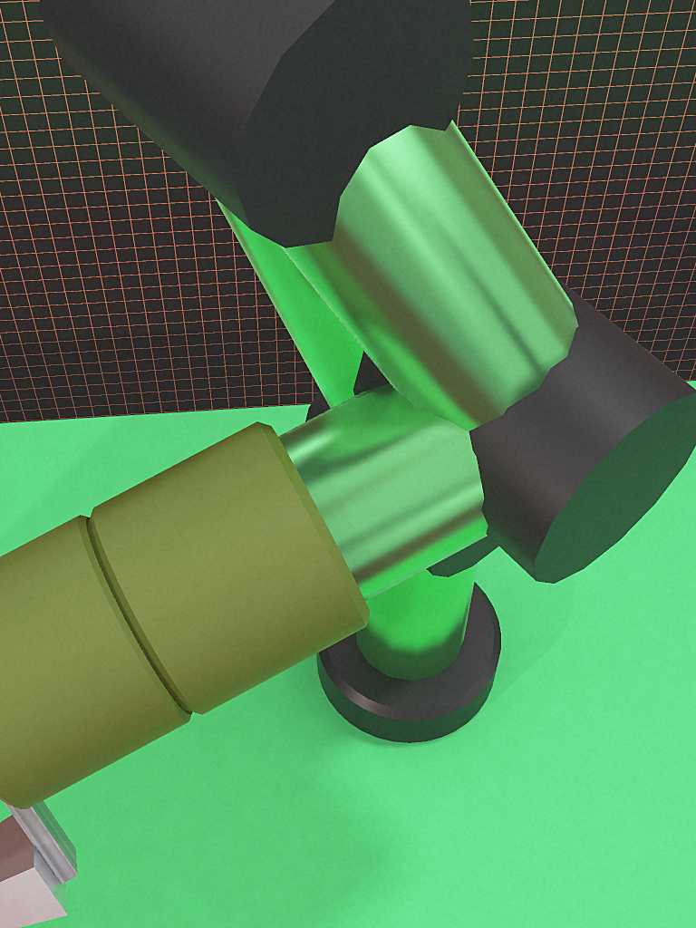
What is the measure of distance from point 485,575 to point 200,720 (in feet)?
0.57

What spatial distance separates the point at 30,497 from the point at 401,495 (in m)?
0.44

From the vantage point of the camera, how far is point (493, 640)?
68.4 cm

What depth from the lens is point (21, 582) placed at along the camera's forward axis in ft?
1.22

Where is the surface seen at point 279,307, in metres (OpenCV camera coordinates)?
(-0.021, -0.048, 0.415)

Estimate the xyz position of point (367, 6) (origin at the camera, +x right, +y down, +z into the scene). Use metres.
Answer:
(0.004, -0.096, 0.286)

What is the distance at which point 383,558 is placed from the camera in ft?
1.25

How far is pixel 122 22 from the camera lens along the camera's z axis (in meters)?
0.30

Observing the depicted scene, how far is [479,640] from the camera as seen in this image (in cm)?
68.4

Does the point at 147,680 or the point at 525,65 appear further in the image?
the point at 525,65

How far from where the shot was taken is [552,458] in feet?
1.19

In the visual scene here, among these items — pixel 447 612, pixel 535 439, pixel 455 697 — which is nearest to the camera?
pixel 535 439

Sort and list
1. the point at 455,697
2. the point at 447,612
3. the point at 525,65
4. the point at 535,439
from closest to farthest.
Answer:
the point at 535,439, the point at 447,612, the point at 455,697, the point at 525,65

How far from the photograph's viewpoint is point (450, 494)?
37.9 cm

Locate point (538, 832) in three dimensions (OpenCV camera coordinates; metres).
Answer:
(0.093, 0.179, 0.664)

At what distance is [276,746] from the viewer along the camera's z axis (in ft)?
2.25

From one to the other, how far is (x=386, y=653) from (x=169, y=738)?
0.12m

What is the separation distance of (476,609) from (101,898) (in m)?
0.23

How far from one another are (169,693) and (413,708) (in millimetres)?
303

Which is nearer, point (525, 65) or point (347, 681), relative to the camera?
point (347, 681)

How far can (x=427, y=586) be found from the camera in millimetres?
594

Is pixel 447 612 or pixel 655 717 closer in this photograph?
pixel 447 612
